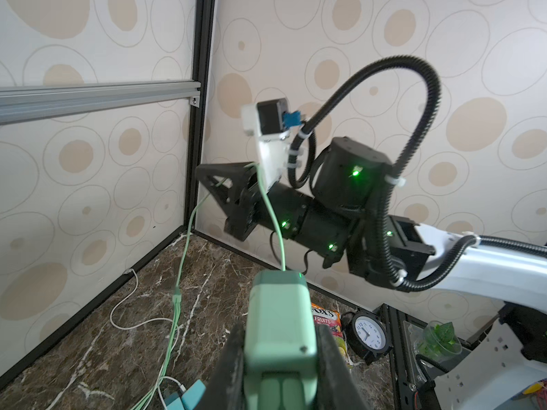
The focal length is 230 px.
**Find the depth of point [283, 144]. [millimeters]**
257 mm

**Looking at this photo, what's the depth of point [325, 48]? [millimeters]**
516 mm

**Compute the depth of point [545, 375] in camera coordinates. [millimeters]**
284 mm

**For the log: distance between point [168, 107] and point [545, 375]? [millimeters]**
805 mm

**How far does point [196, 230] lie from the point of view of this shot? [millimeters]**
855 mm

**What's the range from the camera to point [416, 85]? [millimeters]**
487 mm

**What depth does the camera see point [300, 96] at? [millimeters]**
575 mm

